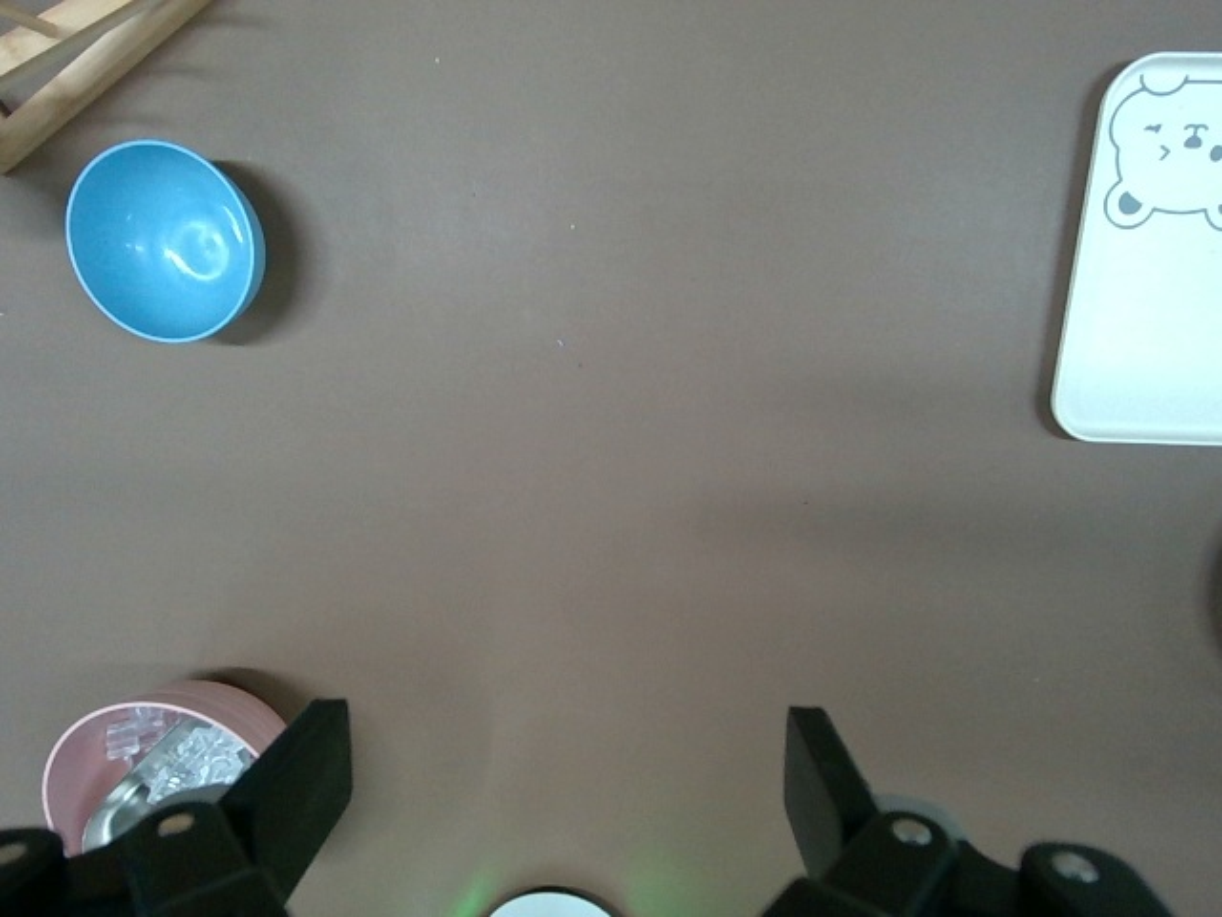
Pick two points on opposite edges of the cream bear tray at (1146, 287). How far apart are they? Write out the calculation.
Actual size ≈ 26.8 cm
Edges: (1136, 62), (1136, 442)
Size in pixels = 442 - 62 = 380 px
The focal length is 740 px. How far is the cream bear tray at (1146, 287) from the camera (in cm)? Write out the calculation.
Depth = focal length × actual size / size in pixels = 740 × 26.8 / 380 = 52.2 cm
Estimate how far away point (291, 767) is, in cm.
12.3
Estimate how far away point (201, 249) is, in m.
0.551
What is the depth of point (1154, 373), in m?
0.551
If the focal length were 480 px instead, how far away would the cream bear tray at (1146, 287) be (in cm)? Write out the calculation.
Depth = focal length × actual size / size in pixels = 480 × 26.8 / 380 = 33.9 cm
